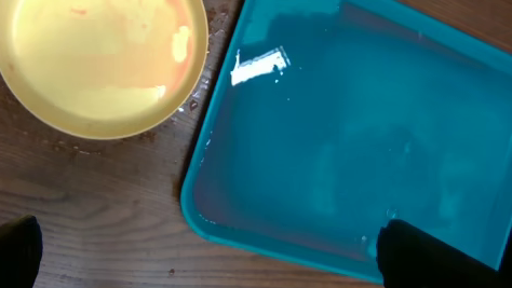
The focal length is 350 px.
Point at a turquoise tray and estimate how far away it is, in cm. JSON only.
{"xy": [372, 144], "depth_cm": 40.0}
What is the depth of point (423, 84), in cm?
41.2
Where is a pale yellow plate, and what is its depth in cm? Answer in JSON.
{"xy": [99, 28], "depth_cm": 32.3}
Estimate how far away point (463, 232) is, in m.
0.435
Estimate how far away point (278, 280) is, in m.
0.386
